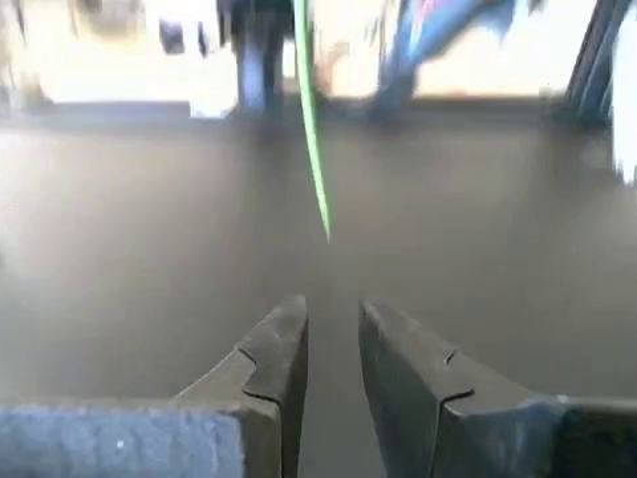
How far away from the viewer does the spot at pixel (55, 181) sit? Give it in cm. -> 40
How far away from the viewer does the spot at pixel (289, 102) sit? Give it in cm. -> 53
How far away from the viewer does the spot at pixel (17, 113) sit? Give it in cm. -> 54
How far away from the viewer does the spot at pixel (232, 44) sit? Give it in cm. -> 48
